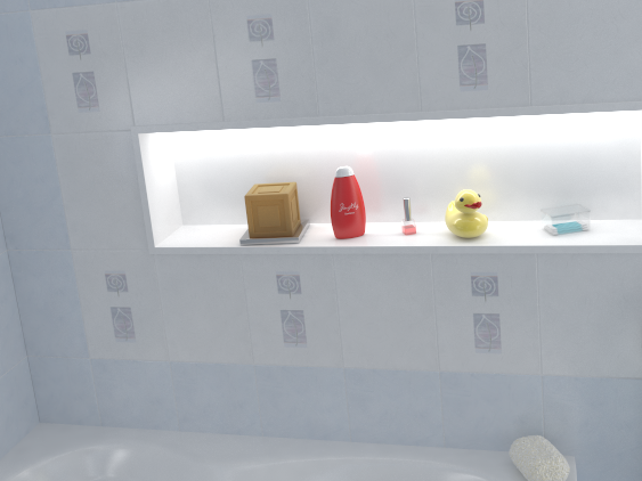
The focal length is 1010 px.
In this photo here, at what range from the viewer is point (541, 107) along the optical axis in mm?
2344

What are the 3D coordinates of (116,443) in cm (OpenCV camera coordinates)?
(-58, 58, 288)

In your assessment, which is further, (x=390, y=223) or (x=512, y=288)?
(x=390, y=223)

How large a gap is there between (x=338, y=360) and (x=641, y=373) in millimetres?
751

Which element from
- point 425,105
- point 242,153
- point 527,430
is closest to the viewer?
point 425,105

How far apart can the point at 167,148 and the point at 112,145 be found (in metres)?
0.19

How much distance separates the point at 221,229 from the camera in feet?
9.28

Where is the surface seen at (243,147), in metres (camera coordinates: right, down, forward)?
(-0.21, -0.26, 2.78)

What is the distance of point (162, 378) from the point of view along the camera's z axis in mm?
2862

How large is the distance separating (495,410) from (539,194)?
56 centimetres

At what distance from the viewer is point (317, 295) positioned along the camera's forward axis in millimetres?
2650

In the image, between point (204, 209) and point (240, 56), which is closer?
point (240, 56)

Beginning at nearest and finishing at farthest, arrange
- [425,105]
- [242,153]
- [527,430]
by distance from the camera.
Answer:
[425,105] → [527,430] → [242,153]

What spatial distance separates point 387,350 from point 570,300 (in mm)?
482

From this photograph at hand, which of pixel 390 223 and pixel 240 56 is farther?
pixel 390 223

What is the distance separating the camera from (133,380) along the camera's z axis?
2.89 meters

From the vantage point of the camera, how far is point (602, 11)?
2249 mm

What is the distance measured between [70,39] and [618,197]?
1.46 m

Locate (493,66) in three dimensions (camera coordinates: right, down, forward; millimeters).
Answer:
(395, -400, 2346)

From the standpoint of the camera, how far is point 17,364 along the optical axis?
2919 mm

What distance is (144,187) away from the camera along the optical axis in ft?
8.78

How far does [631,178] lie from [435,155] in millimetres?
483

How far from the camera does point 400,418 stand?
270 centimetres
